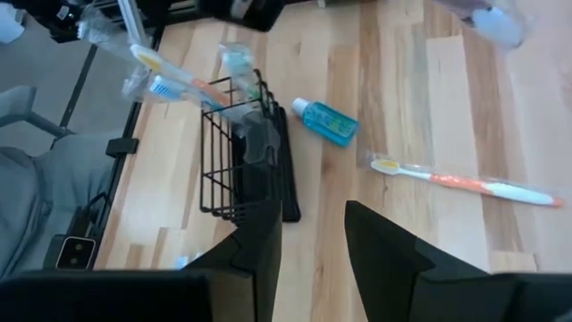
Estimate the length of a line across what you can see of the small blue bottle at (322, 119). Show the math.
Actual span: about 3.4 cm
Edges: (317, 131), (329, 107)
Apparent span = sqrt((329 - 317)^2 + (131 - 107)^2) = 27 px
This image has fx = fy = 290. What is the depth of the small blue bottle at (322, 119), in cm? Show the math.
Distance from the camera = focal length * actual span / apparent span = 290 * 3.4 / 27 = 36.5 cm
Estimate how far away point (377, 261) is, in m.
0.074
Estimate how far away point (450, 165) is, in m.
0.323
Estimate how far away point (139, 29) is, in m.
0.498
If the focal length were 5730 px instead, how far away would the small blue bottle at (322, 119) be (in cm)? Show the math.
Distance from the camera = focal length * actual span / apparent span = 5730 * 3.4 / 27 = 721.6 cm
